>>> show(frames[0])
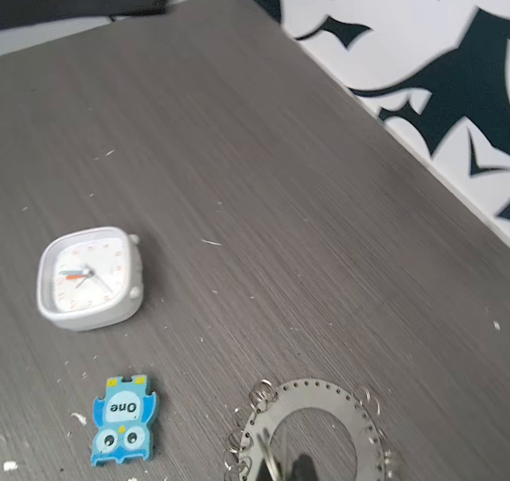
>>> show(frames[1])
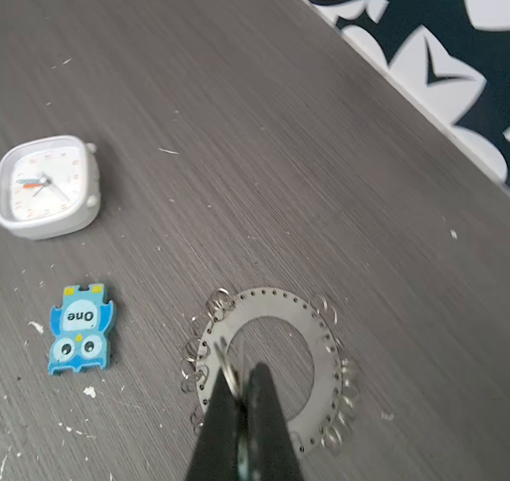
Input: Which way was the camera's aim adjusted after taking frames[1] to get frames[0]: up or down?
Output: Up.
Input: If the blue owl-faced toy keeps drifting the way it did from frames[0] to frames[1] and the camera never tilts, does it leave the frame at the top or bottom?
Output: Top.
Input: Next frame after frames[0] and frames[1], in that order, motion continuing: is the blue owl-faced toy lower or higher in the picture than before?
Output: Higher.
